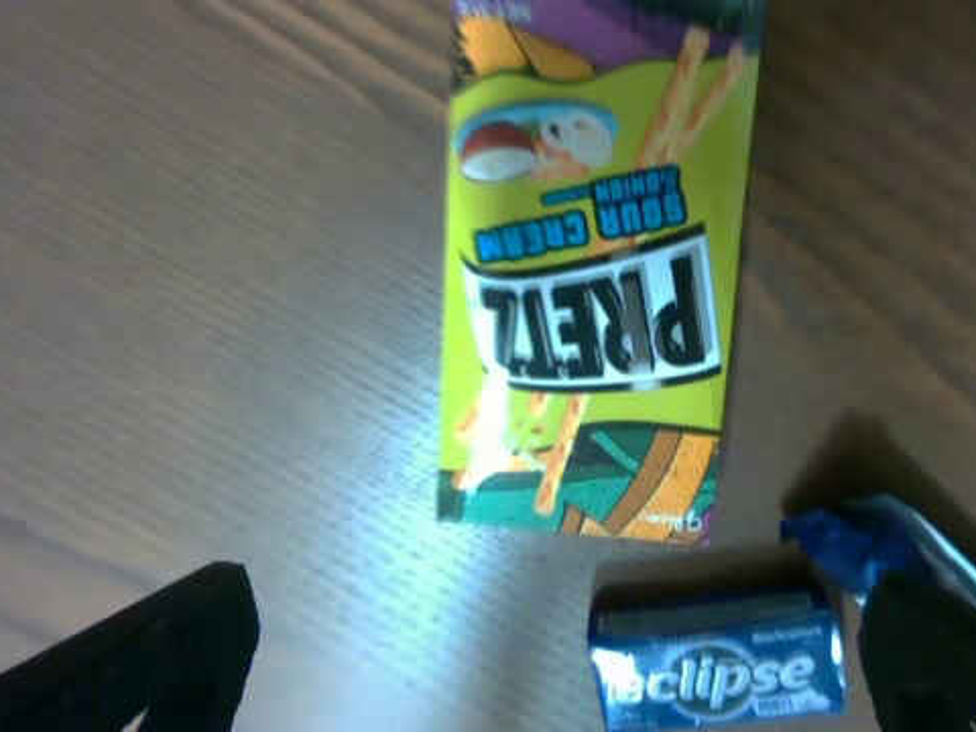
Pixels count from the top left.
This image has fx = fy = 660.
Question: Pushing it away from the image centre, which direction does the blue gum packet at (735, 659) go: left or right?
Answer: right

Question: Would shifting the gripper to the right, as the camera sees it, shrink its sideways misalignment with the blue gum packet at (735, 659)?
Answer: yes

Question: Scanning the photo from top to bottom, do you reach the pretzel packet at (602, 84) before the blue gum packet at (735, 659)?
Answer: yes

Question: With pixel rows counted downward from the top edge, which has the smaller row number, the pretzel packet at (602, 84) or the blue gum packet at (735, 659)?
Answer: the pretzel packet

